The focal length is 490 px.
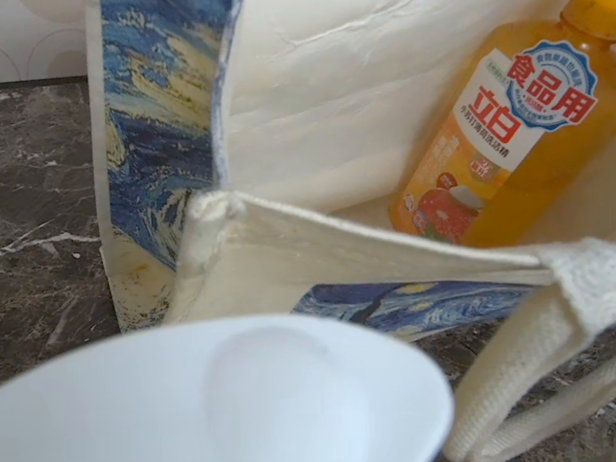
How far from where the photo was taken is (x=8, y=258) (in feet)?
1.156

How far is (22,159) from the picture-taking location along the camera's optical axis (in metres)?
0.412

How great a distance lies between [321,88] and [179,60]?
0.146 metres

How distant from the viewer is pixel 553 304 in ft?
0.418

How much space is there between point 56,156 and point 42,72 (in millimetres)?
150

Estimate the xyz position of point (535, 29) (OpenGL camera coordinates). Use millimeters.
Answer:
(136, 119, -342)

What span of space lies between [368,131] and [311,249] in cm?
28.9

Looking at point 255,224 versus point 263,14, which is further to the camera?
point 263,14

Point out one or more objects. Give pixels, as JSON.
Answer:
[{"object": "clear amber dish soap bottle", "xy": [509, 135]}]

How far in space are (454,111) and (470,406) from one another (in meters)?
0.267

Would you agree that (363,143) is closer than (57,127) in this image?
Yes

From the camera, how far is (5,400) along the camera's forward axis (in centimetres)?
4.5

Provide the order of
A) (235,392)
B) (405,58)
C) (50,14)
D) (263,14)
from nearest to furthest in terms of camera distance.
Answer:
(235,392)
(263,14)
(405,58)
(50,14)

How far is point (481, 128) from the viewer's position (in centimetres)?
37.5

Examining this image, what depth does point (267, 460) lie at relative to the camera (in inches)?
1.95

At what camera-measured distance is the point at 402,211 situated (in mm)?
466

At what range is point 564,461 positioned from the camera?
39.9cm

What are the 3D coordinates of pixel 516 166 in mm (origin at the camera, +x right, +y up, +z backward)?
(134, 41, -367)
